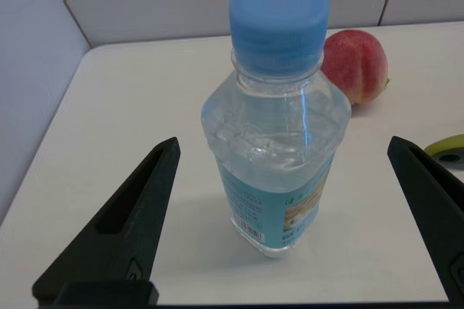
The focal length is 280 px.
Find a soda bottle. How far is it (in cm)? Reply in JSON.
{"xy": [275, 145], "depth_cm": 11.4}
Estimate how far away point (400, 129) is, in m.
0.283
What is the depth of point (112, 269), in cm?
6.3
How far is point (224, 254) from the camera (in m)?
0.211
